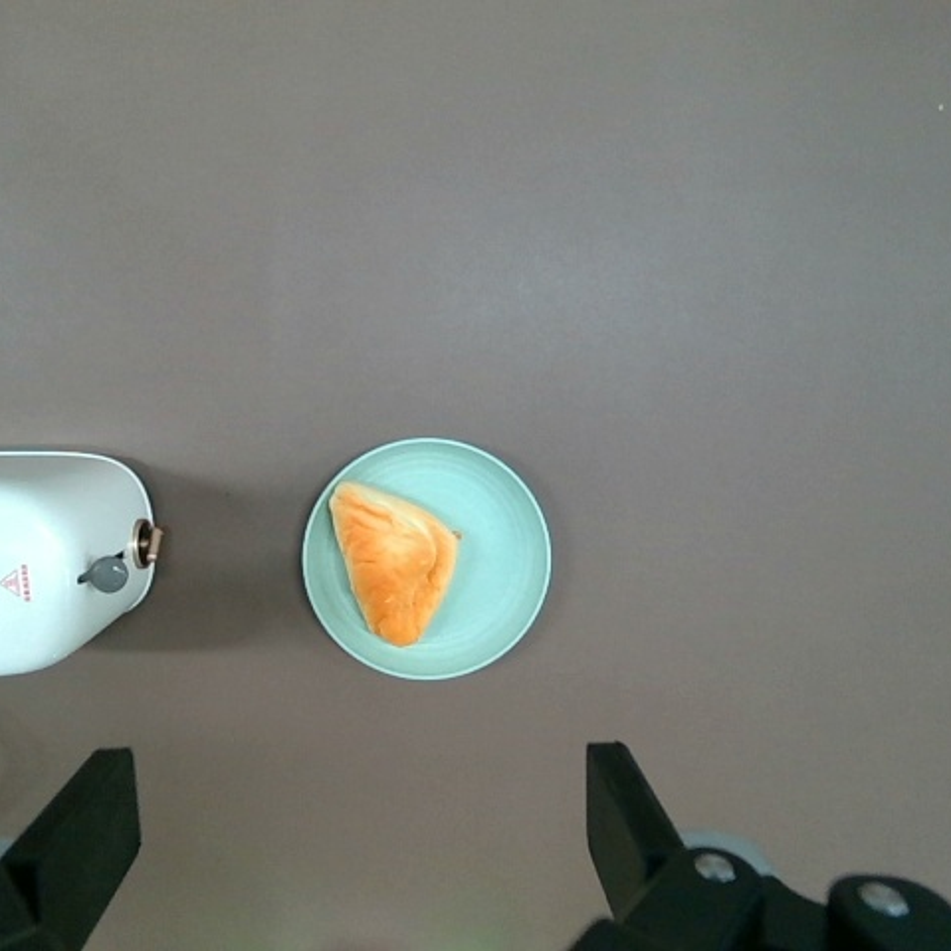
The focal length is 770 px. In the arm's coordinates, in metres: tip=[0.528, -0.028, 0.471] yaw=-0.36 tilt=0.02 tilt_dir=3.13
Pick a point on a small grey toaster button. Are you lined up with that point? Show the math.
Small grey toaster button: pixel (105, 577)
Going straight down, the gripper lands at: (416, 466)
Offset right in the image ≈ -0.205 m
Offset up in the image ≈ -0.056 m
Image right, in the arm's axes = (cos(yaw), sin(yaw)) = (cos(-0.36), sin(-0.36)) = (0.936, -0.352)
Image up, in the arm's axes = (-sin(yaw), cos(yaw)) = (0.352, 0.936)
Move = offset right * image right + offset up * image up = -0.205 * (0.936, -0.352) + (-0.056) * (0.352, 0.936) = (-0.212, 0.020) m
Goal = tip + move = (0.528, -0.028) + (-0.212, 0.020) = (0.316, -0.008) m
Length of the move = sqrt((-0.212)^2 + 0.020^2) = 0.213 m
Lined up (within 0.02 m)? 0.213 >= 0.02, so no
